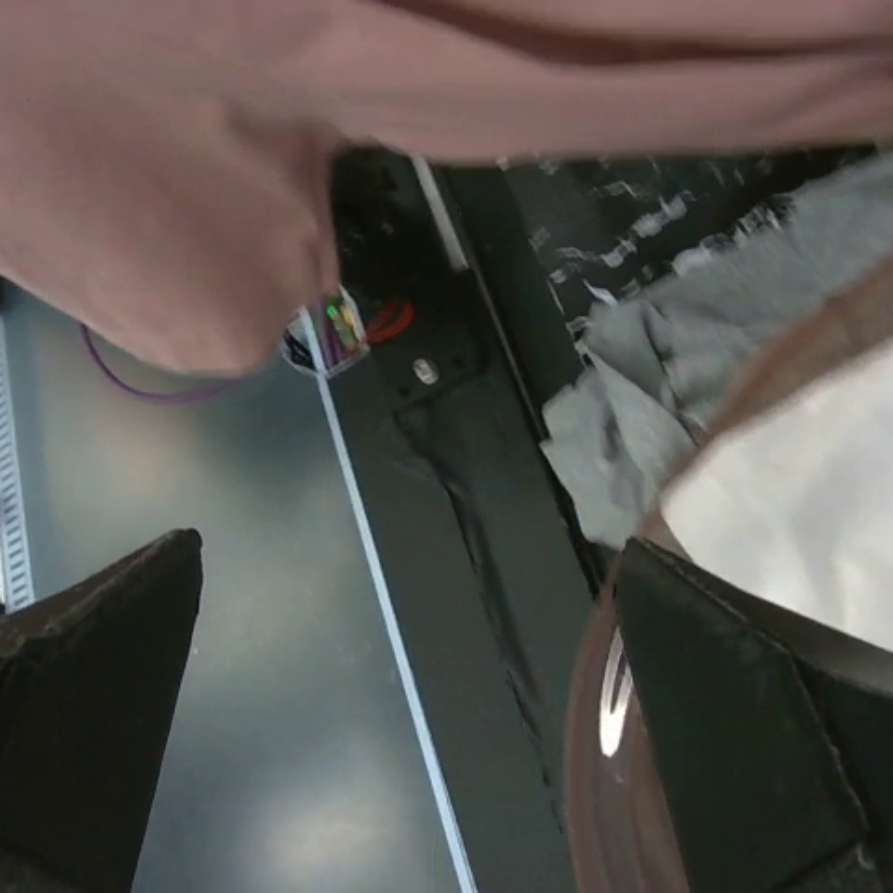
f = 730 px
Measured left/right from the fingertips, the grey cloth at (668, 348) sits 13.3cm right.
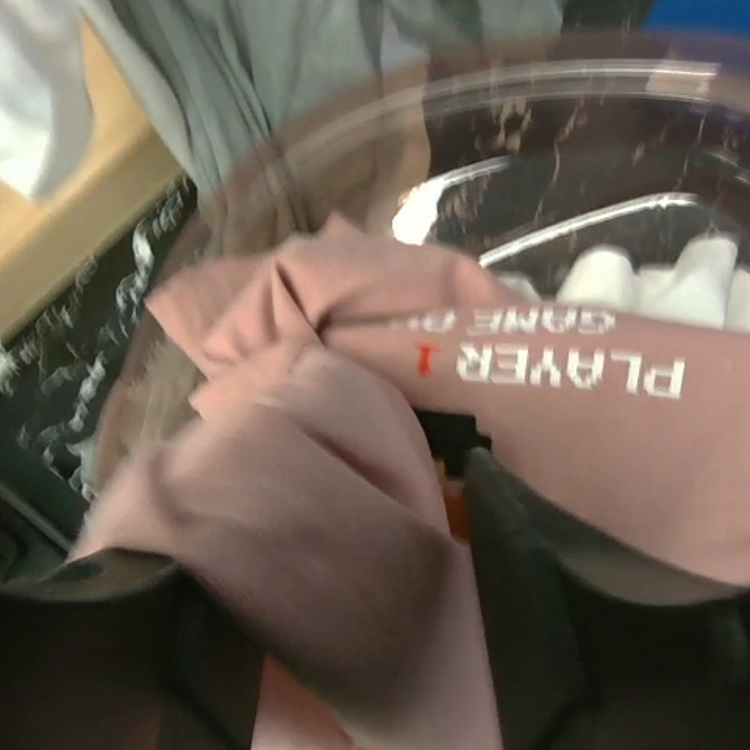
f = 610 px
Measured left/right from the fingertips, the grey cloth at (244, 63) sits 7.8cm left.
